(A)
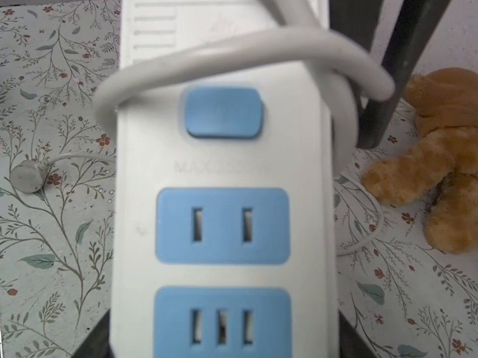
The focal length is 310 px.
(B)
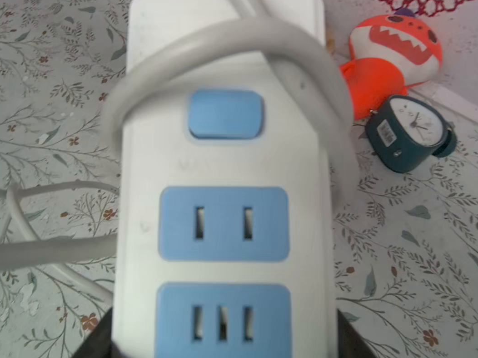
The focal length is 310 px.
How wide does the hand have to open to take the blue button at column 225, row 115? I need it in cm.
1.2cm
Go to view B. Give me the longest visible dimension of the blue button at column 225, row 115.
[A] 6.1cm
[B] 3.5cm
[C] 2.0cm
[C] 2.0cm
